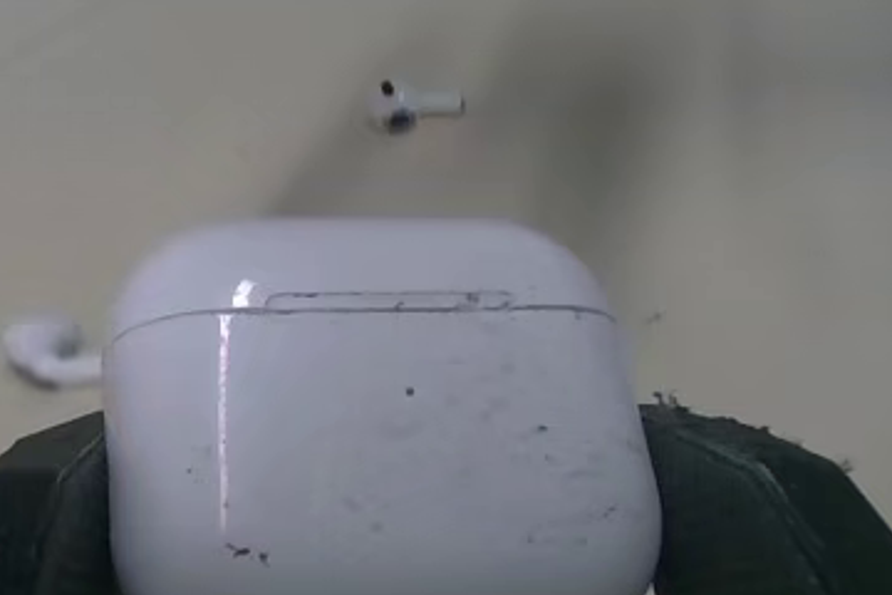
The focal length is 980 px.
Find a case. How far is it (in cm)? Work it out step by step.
Pixel: (372, 445)
Edges: (109, 458), (641, 430)
Span in the image = √((641 - 109)² + (458 - 430)²) = 533 px
Physical span ≈ 4.7 cm
Depth = focal length × physical span / span in the image = 980 × 4.7 / 533 = 8.6 cm
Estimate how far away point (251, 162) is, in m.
0.26
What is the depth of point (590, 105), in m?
0.27
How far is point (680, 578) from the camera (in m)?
0.09
